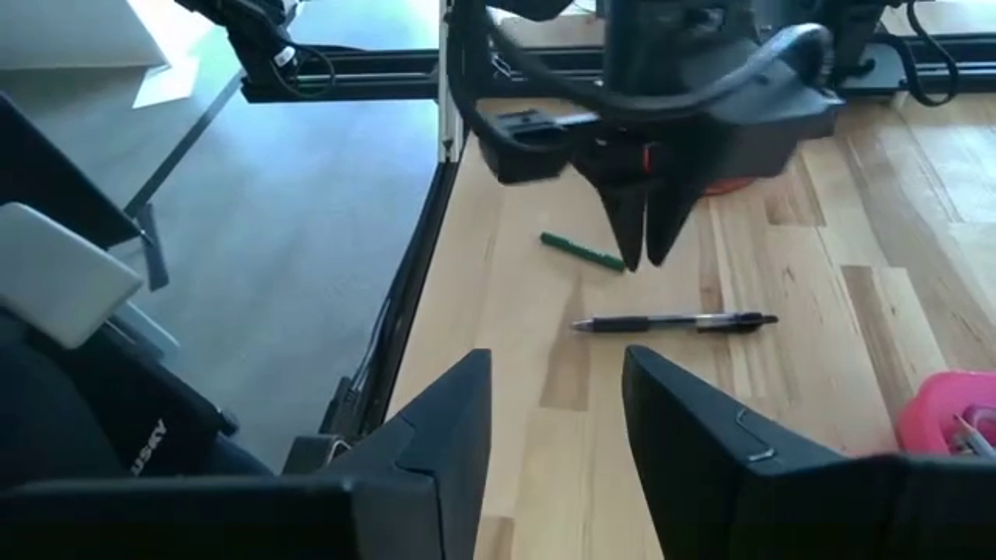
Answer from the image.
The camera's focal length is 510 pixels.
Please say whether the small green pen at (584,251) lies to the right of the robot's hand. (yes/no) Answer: yes
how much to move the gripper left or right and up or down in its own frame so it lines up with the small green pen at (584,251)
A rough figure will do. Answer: 5 cm right, 6 cm down
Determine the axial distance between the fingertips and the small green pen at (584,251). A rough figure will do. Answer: 28 cm
